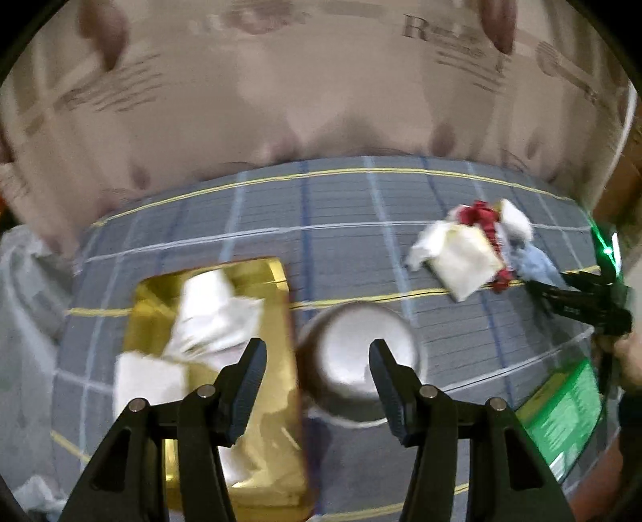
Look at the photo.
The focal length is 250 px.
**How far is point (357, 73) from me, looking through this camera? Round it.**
10 in.

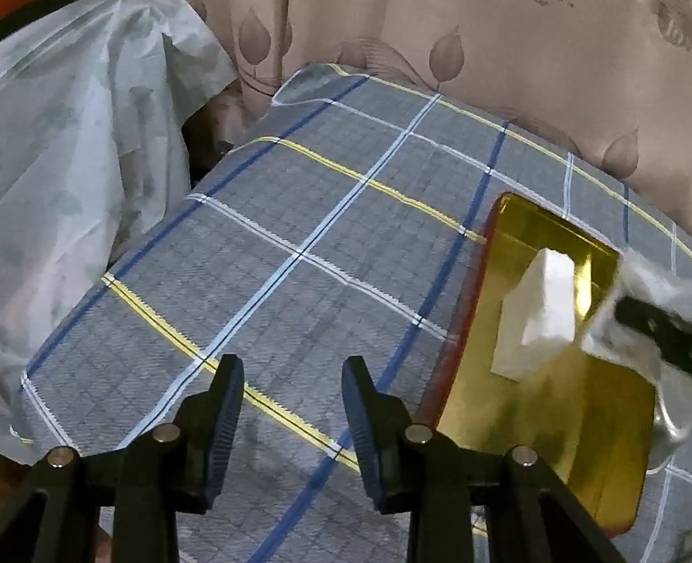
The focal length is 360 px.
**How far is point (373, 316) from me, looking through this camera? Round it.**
10 in.

